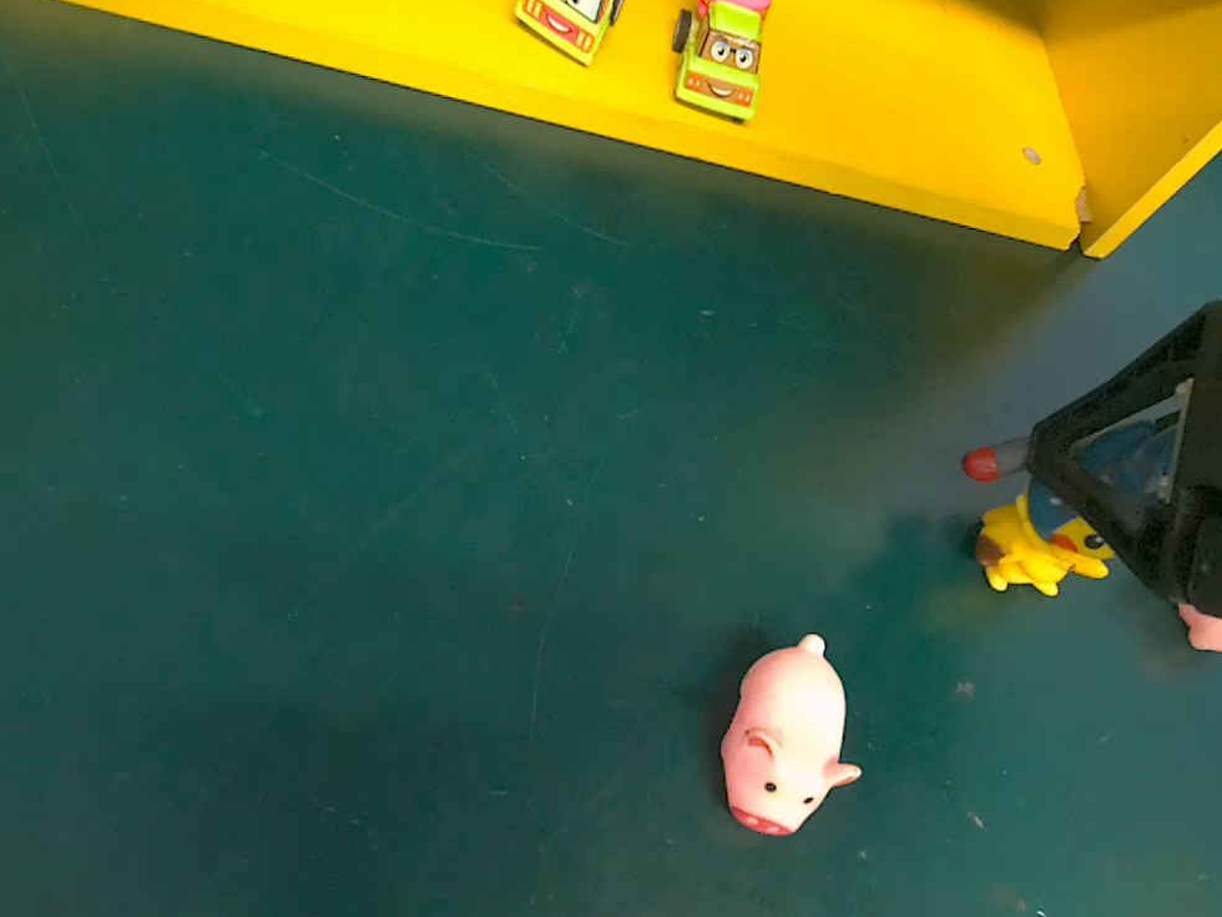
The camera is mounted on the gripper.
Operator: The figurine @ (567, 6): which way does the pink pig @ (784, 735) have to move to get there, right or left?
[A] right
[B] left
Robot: [B]
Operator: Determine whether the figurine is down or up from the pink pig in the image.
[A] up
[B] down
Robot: [A]
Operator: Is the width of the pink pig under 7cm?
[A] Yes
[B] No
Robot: [A]
